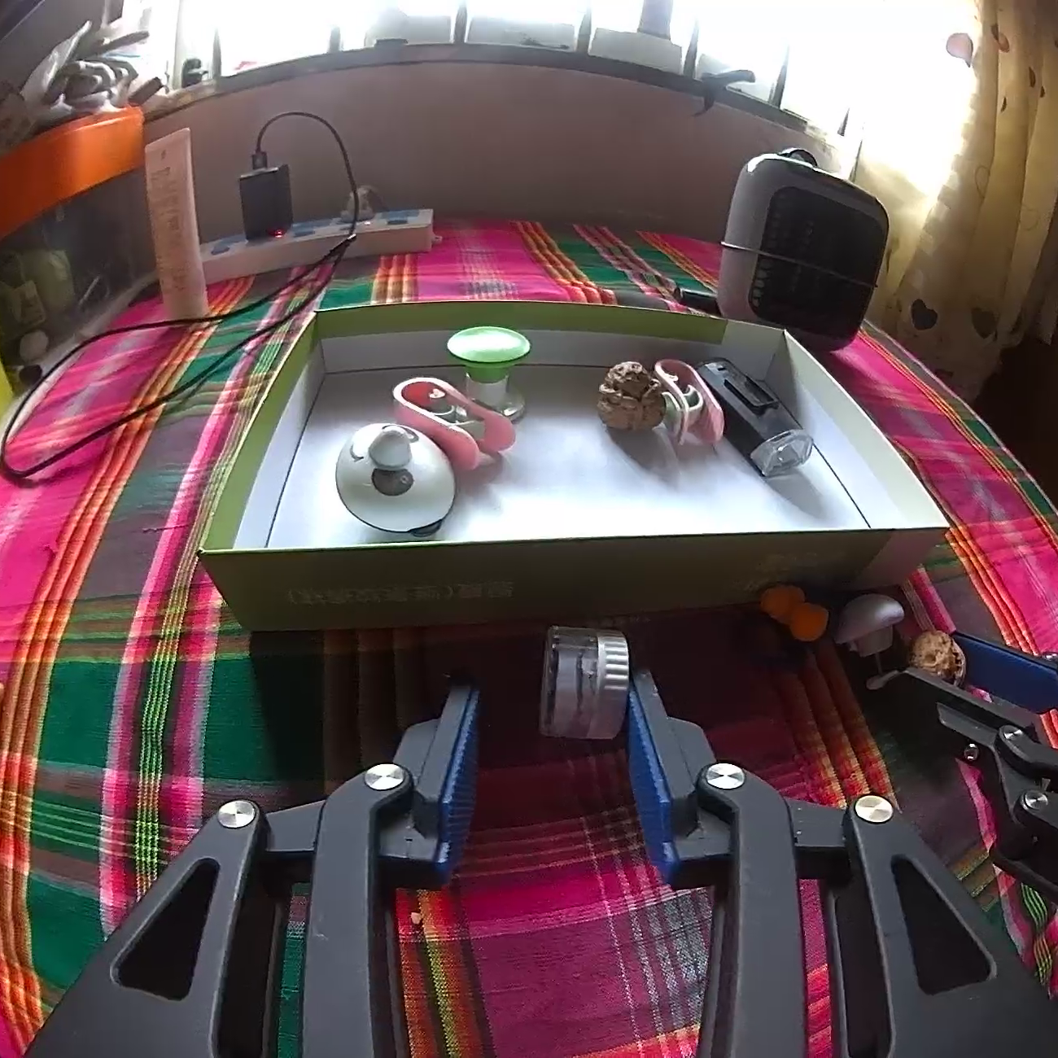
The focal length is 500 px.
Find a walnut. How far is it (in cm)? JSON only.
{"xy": [631, 398], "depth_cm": 18.4}
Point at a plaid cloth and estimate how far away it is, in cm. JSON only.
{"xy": [147, 710], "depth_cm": 10.7}
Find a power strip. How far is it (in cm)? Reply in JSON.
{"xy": [396, 229], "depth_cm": 33.7}
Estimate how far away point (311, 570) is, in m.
0.111
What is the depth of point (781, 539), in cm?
12.7
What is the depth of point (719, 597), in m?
0.145
